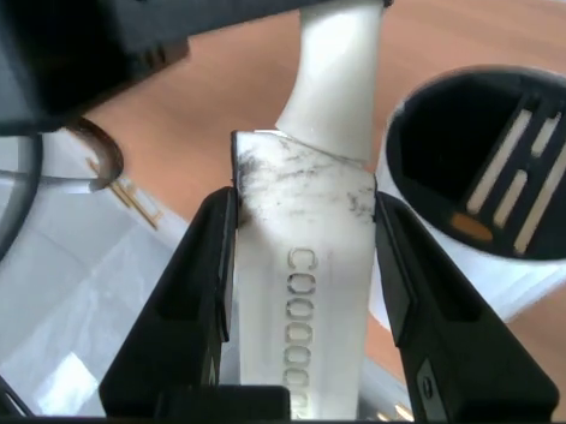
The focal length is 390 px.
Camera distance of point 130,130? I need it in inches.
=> 24.2in
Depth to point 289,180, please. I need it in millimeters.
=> 121mm
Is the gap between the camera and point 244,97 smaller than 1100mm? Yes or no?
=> Yes
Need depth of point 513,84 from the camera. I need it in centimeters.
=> 26.3cm
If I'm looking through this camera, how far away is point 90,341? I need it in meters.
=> 1.326m
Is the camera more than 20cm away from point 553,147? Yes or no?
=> Yes
